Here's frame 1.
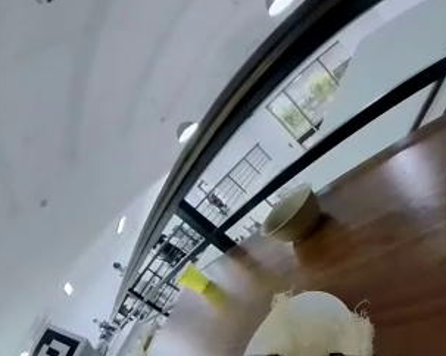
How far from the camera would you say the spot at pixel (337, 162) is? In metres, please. 1.94 metres.
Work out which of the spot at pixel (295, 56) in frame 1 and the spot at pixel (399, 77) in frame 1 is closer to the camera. The spot at pixel (295, 56) in frame 1.
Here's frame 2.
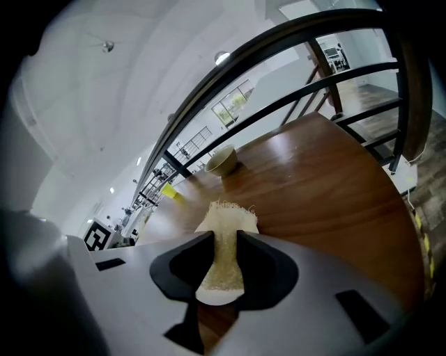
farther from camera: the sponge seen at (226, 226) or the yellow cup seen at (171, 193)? The yellow cup.
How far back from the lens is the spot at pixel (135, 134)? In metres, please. 3.31 metres.
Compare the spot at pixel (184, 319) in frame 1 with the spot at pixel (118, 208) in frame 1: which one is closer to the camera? The spot at pixel (184, 319) in frame 1.
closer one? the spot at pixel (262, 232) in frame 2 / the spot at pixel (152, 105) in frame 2 The spot at pixel (262, 232) in frame 2.
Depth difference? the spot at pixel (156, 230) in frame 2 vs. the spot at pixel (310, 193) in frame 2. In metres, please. 0.30 metres.
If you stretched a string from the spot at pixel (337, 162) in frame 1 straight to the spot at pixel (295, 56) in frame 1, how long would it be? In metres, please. 1.78 metres.
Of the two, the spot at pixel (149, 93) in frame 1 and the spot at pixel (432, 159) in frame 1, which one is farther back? The spot at pixel (149, 93) in frame 1.
